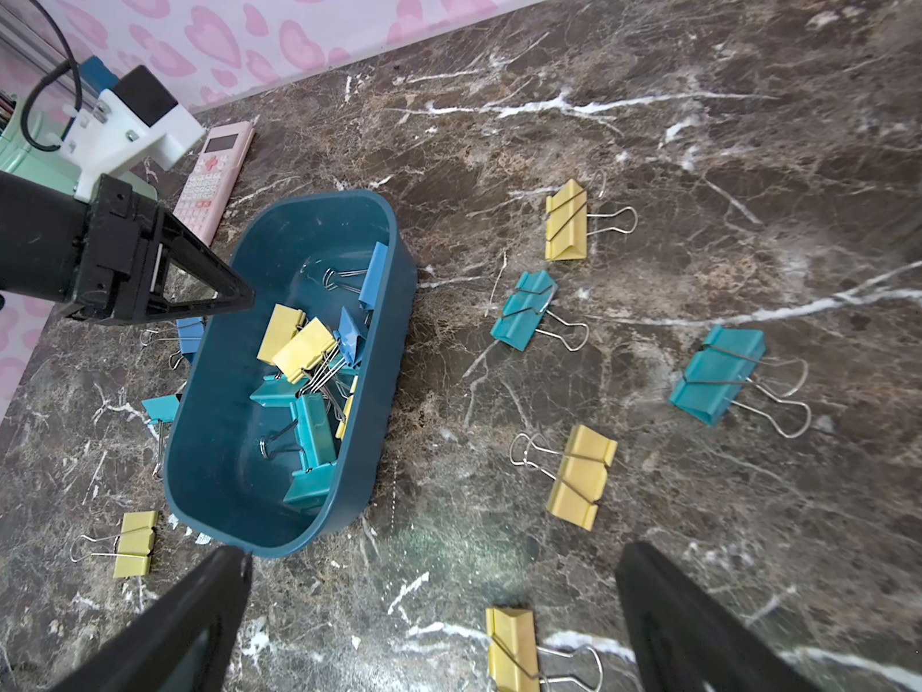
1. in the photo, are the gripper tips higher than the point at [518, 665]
Yes.
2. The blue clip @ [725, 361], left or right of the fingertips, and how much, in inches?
Lining my fingers up with the blue clip @ [725, 361] takes a sideways move of 6.4 in right.
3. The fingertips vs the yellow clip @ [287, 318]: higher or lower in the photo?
In the photo, the fingertips appear lower than the yellow clip @ [287, 318].
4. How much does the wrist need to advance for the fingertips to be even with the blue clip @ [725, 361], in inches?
For the fingertips to be even with the blue clip @ [725, 361], the arm must advance 5.0 in.
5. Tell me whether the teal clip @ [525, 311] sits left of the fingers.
no
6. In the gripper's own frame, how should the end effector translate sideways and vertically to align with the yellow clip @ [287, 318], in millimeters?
Aligning the claw with the yellow clip @ [287, 318] in the gripper's own frame takes 130 mm left and 48 mm down.
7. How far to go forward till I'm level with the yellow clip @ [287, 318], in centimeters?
Along the gripper's pointing direction, the yellow clip @ [287, 318] lies ahead of the fingertips by 26.4 cm.
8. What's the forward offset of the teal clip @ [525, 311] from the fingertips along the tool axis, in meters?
The approach-axis offset between the TCP and the teal clip @ [525, 311] is 0.184 m.
